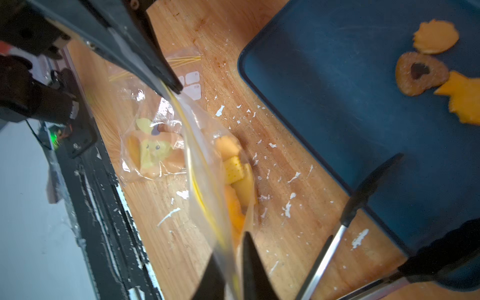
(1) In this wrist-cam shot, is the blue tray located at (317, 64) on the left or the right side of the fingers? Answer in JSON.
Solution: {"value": "right"}
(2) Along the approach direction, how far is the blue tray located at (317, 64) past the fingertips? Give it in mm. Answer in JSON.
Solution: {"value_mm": 210}
